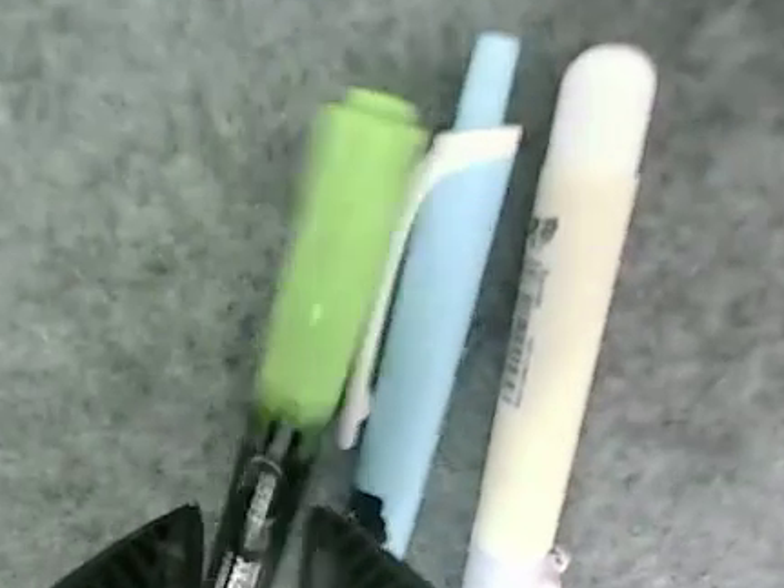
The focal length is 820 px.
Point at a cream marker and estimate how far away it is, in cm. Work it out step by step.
Pixel: (588, 186)
Edge pixels: (510, 344), (595, 363)
Apparent span = √((595 - 510)² + (363 - 344)²) = 87 px
Physical span ≈ 1.2 cm
Depth = focal length · physical span / apparent span = 820 · 1.2 / 87 = 11.3 cm
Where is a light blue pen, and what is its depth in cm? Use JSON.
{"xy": [462, 179], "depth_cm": 11.0}
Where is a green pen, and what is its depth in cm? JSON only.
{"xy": [370, 137], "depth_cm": 10.6}
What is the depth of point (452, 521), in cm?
13.8
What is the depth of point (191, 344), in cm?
12.5
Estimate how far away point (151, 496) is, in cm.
13.4
